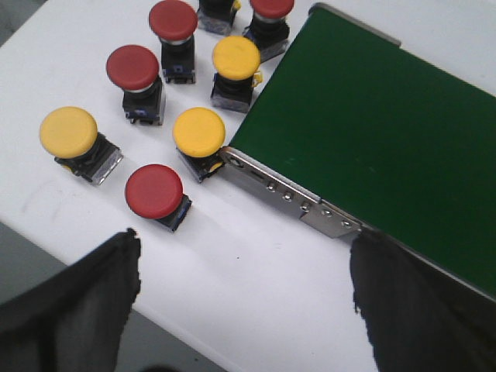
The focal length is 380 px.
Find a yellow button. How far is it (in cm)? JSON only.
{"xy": [67, 129], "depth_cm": 26.5}
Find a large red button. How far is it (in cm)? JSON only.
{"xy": [173, 19], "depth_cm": 30.0}
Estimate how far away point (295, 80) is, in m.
0.298
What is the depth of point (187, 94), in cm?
36.3
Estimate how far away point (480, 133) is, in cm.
29.9
